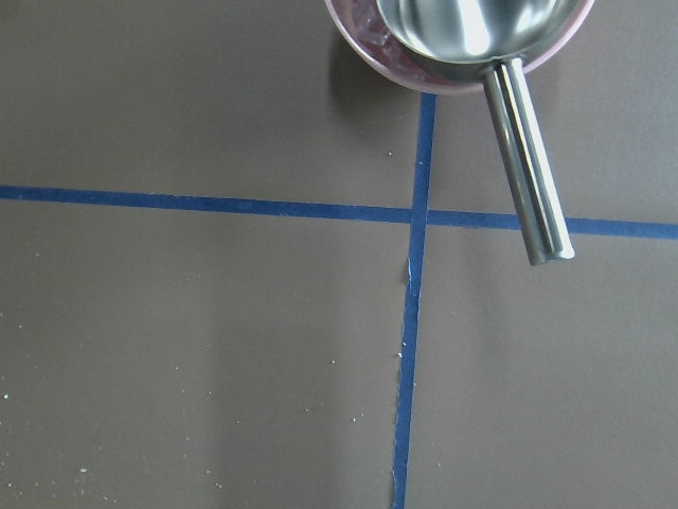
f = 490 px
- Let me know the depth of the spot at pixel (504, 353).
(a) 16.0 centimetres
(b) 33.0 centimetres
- b
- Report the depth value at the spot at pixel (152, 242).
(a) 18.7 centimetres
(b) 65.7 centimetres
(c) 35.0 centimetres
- c
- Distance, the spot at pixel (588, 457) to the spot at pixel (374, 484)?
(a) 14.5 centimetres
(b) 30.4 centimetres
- a
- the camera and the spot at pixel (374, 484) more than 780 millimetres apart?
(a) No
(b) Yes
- a
